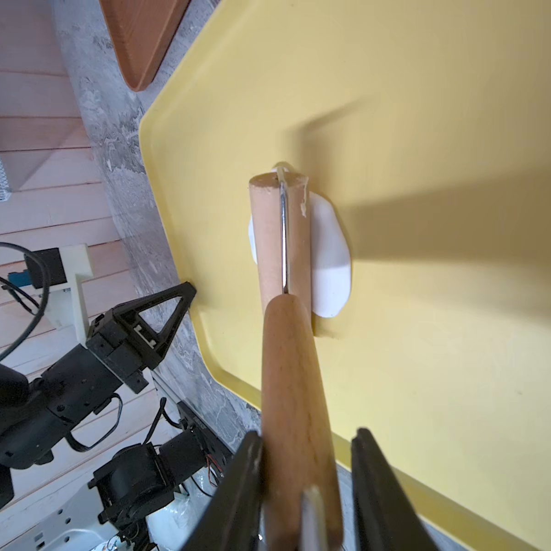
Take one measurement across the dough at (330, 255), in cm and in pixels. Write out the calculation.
True size: about 6.5 cm
Edge pixels: (329, 202), (332, 316)
Apparent size = sqrt((332 - 329)^2 + (316 - 202)^2) = 114 px
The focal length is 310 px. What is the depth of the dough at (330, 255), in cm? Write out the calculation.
Depth = focal length * true size / apparent size = 310 * 6.5 / 114 = 17.7 cm
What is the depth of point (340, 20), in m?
0.130
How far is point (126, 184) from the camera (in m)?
0.451
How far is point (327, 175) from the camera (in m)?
0.161
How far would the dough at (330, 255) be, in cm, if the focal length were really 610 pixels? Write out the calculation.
Depth = focal length * true size / apparent size = 610 * 6.5 / 114 = 34.8 cm
